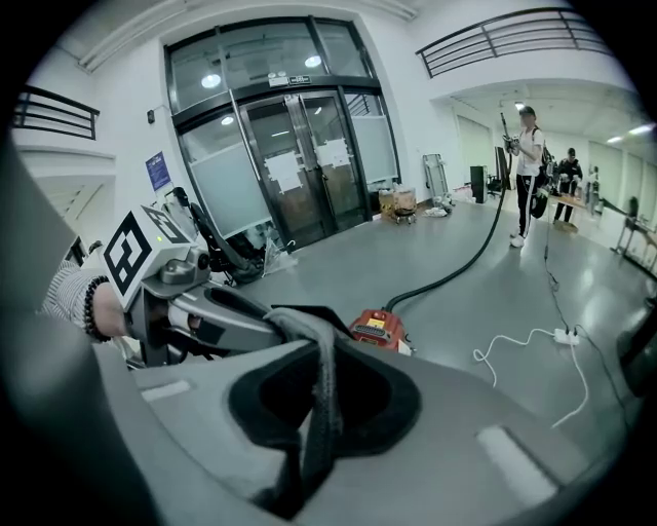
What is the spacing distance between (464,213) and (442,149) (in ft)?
5.760

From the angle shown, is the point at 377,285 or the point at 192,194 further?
the point at 192,194

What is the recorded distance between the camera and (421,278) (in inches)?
50.56

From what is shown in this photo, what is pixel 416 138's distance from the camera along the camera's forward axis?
2.336 metres

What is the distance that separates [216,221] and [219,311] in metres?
2.604

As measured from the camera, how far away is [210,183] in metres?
1.797

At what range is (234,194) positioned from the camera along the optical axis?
1993mm

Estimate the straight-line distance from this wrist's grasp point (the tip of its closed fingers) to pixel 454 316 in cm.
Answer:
119.3

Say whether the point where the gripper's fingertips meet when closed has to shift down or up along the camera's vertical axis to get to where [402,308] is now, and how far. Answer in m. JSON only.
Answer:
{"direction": "down", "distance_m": 0.294}

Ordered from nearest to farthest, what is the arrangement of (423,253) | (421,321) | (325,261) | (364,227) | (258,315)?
1. (258,315)
2. (421,321)
3. (423,253)
4. (325,261)
5. (364,227)

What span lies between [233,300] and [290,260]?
211.0 cm

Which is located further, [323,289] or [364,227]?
[364,227]

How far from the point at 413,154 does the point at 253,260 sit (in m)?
3.564

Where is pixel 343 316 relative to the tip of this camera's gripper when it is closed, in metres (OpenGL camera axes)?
(0.123, -0.376, -1.075)

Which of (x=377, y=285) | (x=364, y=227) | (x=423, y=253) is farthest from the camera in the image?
(x=364, y=227)

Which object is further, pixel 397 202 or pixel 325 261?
pixel 397 202

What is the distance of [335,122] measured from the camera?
205.3 centimetres

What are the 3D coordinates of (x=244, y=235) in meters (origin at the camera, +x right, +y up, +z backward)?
(-1.495, 0.477, -2.559)

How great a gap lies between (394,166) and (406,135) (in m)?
0.668

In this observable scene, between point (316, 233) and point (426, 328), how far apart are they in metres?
2.204

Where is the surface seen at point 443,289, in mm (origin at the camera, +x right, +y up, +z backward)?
(946, -219, -1096)

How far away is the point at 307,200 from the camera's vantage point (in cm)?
241.0

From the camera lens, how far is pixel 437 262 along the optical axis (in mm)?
1398

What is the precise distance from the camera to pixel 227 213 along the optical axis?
6.741 ft

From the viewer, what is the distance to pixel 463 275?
3.732 ft

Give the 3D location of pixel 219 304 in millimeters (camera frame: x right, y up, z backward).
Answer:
(-100, -38, -122)

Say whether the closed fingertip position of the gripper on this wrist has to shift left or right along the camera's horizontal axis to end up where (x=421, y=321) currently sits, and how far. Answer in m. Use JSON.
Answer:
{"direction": "right", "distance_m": 0.641}
